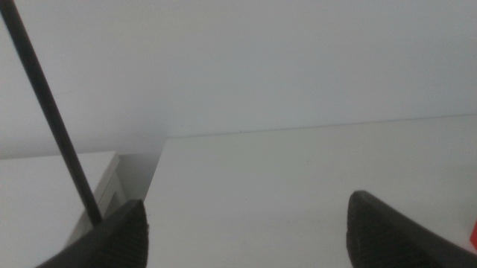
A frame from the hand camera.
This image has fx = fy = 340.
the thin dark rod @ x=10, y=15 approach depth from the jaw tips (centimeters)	26.6
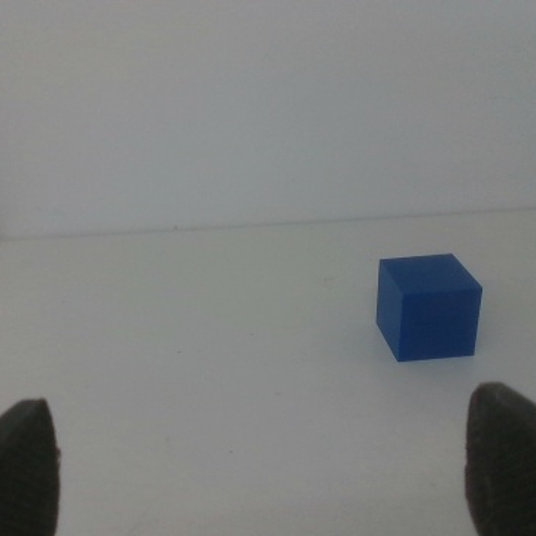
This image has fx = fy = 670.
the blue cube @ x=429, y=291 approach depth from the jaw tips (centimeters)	28.8
